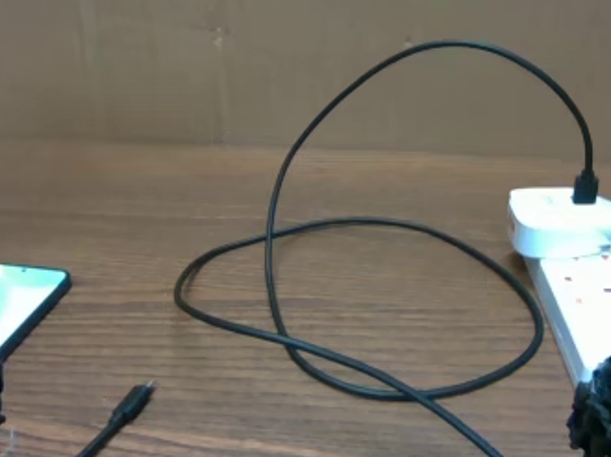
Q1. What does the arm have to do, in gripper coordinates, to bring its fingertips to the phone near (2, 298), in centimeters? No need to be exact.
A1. 20 centimeters left; 18 centimeters down; 25 centimeters forward

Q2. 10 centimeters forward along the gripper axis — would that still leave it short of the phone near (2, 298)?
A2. Yes

